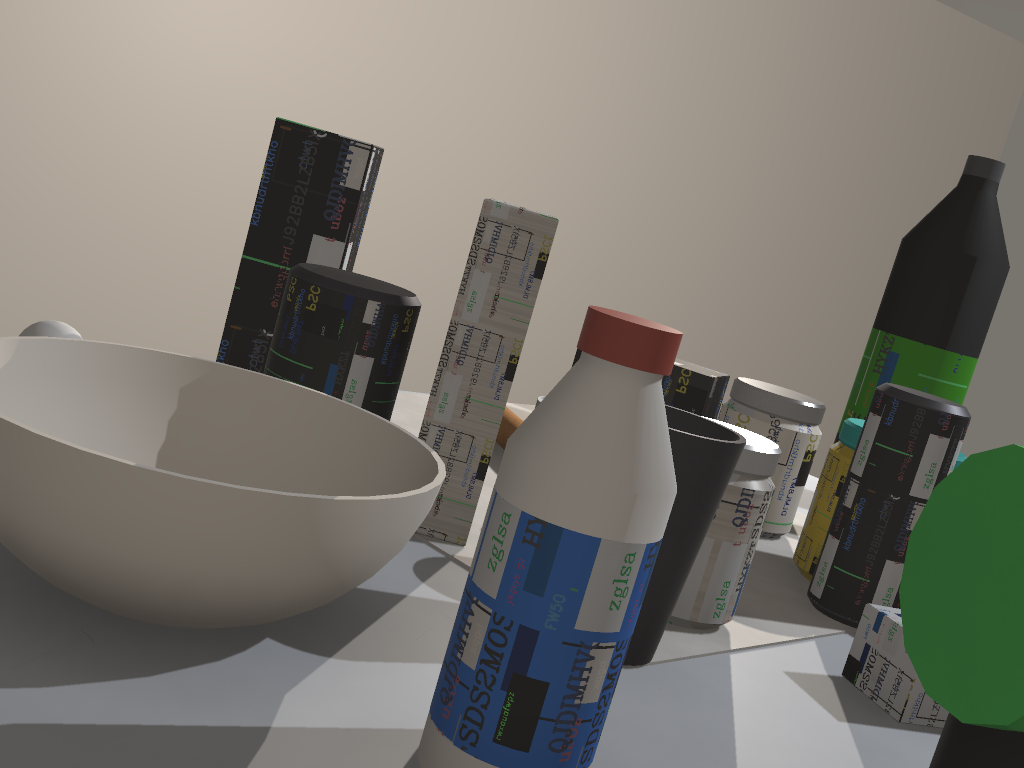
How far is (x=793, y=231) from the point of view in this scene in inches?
216.55

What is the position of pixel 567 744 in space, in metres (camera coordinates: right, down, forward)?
(0.017, 0.109, 0.362)

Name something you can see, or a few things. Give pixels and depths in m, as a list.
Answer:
- bottle (561, 561): 0.350 m
- can (885, 499): 0.655 m

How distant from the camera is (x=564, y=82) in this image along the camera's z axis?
473.9cm

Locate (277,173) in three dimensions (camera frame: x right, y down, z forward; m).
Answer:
(-0.146, -0.131, 0.745)

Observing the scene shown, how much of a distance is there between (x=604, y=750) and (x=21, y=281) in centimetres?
395.8

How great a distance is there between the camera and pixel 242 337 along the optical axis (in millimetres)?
762

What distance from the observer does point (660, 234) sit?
5.155m

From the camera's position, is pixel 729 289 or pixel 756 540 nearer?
pixel 756 540

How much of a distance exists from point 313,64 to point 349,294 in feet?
12.595

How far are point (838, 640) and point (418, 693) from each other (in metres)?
0.298

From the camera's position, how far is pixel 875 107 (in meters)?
5.531

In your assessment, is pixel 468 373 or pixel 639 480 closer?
pixel 639 480

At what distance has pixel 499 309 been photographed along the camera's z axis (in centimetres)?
59.3

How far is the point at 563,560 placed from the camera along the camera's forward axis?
0.349m

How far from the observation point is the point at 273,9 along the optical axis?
13.563 feet

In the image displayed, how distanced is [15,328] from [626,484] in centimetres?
405.0

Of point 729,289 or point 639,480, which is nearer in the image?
point 639,480
